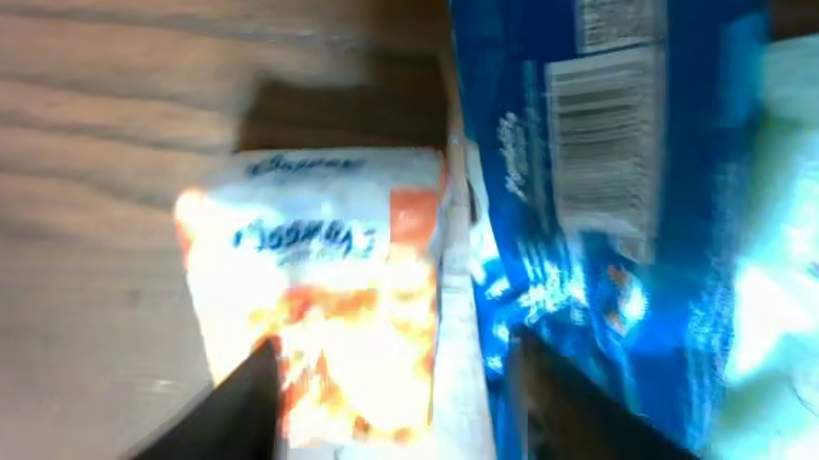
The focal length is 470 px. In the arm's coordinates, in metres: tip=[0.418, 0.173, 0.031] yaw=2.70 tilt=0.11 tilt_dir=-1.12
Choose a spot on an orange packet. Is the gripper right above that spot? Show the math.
Orange packet: pixel (333, 274)
Going straight down, the gripper lands at: (386, 358)
Error right in the picture ~ -0.010 m
Error up in the picture ~ 0.021 m
Picture right, in the arm's axes = (cos(yaw), sin(yaw)) = (cos(2.70), sin(2.70)) = (-0.904, 0.427)
Picture up, in the arm's axes = (-sin(yaw), cos(yaw)) = (-0.427, -0.904)
Move = error right * picture right + error up * picture up = -0.010 * (-0.904, 0.427) + 0.021 * (-0.427, -0.904) = (0.000, -0.023) m
Target = tip + move = (0.418, 0.173) + (0.000, -0.023) = (0.418, 0.150) m
Distance to move = sqrt(0.000**2 + (-0.023)**2) = 0.023 m
Lined up (within 0.02 m)? 0.023 >= 0.02, so no
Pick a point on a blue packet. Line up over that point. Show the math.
Blue packet: pixel (507, 159)
Going straight down, the gripper lands at: (386, 358)
Error right in the picture ~ 0.025 m
Error up in the picture ~ 0.039 m
Picture right, in the arm's axes = (cos(yaw), sin(yaw)) = (cos(2.70), sin(2.70)) = (-0.904, 0.427)
Picture up, in the arm's axes = (-sin(yaw), cos(yaw)) = (-0.427, -0.904)
Move = error right * picture right + error up * picture up = 0.025 * (-0.904, 0.427) + 0.039 * (-0.427, -0.904) = (-0.039, -0.025) m
Target = tip + move = (0.418, 0.173) + (-0.039, -0.025) = (0.379, 0.148) m
Distance to move = sqrt((-0.039)**2 + (-0.025)**2) = 0.046 m
Lined up already (within 0.02 m)? 0.046 >= 0.02, so no
